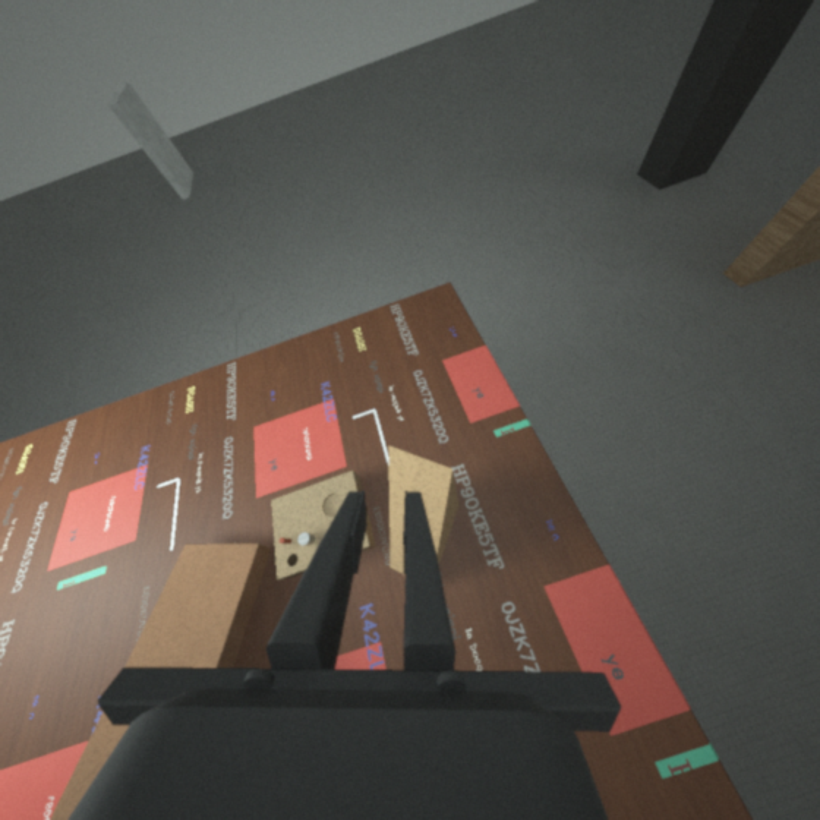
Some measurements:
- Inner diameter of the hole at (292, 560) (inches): 0.4
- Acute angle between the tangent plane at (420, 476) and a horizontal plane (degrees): 62
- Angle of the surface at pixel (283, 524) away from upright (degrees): 90
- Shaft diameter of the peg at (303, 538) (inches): 0.4
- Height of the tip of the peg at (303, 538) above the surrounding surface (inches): 0.5
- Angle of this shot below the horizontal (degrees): 62
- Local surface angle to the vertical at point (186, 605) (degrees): 77
